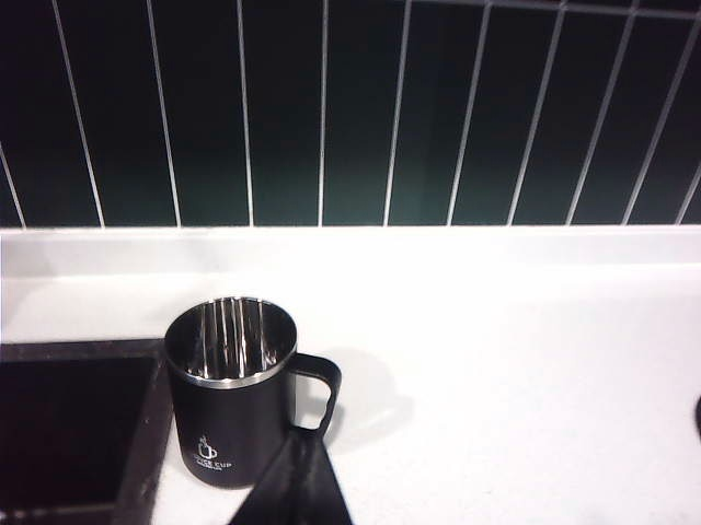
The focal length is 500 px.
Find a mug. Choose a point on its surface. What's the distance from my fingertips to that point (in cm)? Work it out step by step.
Where the fingertips would meet: pixel (310, 454), depth ≈ 9.6 cm
Mug: pixel (234, 361), depth ≈ 37.1 cm
Ahead = object depth - fingertip depth = 37.1 - 9.6 = 27.5 cm
Right of the fingertips ≈ -8.2 cm
Down from the fingertips ≈ 3.8 cm
Distance = sqrt(ahead^2 + right^2 + down^2) = sqrt(27.5^2 + (-8.2)^2 + 3.8^2) = 28.9 cm
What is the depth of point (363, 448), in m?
0.385
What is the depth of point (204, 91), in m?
0.475
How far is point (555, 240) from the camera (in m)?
0.614
